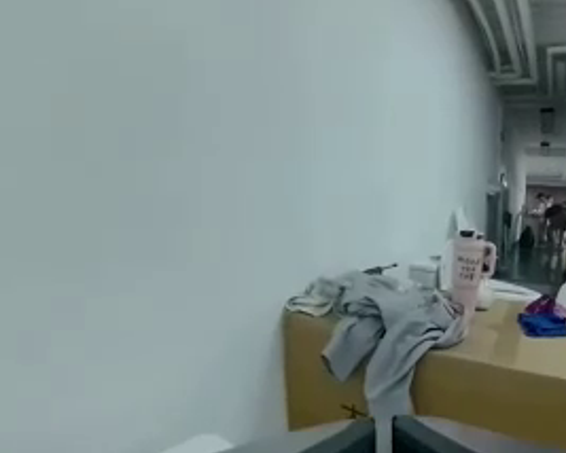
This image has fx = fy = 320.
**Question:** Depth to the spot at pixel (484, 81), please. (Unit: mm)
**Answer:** The spot at pixel (484, 81) sits about 2366 mm away.

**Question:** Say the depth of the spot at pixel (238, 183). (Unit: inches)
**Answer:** The camera is 29.0 in from the spot at pixel (238, 183).

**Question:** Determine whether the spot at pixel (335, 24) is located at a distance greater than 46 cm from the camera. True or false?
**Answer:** True

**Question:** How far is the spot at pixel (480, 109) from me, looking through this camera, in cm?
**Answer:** Depth: 223.7 cm.

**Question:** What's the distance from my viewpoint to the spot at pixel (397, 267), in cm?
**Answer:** I'd say 115.4 cm.

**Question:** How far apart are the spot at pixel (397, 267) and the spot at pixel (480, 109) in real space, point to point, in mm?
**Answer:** approx 1950 mm

